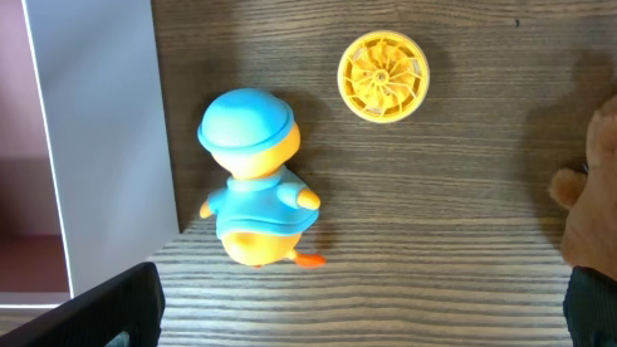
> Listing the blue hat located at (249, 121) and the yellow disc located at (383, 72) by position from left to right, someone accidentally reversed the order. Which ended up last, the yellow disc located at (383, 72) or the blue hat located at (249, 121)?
the blue hat
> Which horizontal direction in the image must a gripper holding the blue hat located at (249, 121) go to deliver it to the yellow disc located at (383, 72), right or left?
right
